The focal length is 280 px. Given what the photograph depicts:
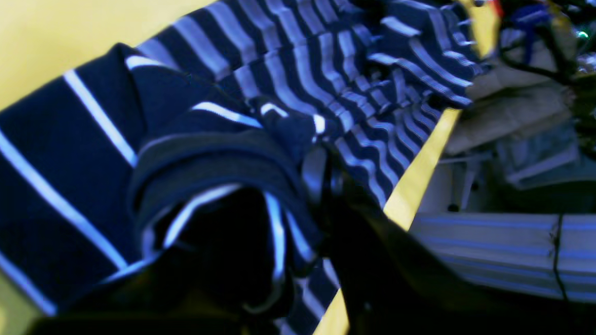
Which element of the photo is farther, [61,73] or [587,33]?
[587,33]

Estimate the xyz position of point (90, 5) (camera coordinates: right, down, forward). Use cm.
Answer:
(-11.0, -8.6, 14.7)

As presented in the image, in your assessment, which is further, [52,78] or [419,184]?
[419,184]

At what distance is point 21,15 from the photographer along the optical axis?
12.9 centimetres

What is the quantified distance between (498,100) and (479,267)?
1.355m

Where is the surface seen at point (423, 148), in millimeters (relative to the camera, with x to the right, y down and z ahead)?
(145, -22, 326)

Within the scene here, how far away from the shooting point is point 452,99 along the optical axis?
1.050 feet

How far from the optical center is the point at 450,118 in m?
0.371

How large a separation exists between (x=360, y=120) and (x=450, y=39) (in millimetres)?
171

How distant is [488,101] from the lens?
136.5 cm

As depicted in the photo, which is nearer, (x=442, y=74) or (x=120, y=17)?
(x=120, y=17)

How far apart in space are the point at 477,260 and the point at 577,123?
0.778ft

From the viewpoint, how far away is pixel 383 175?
0.849ft

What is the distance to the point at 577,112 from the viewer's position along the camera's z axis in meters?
0.355

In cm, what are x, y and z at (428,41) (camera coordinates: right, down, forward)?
(13.8, -13.3, 30.1)

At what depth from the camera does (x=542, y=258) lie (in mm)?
257

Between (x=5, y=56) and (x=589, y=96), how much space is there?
1.768 ft

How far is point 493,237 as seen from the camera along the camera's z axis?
0.973ft

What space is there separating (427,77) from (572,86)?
0.700ft

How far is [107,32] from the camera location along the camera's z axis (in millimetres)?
150

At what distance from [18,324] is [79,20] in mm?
148
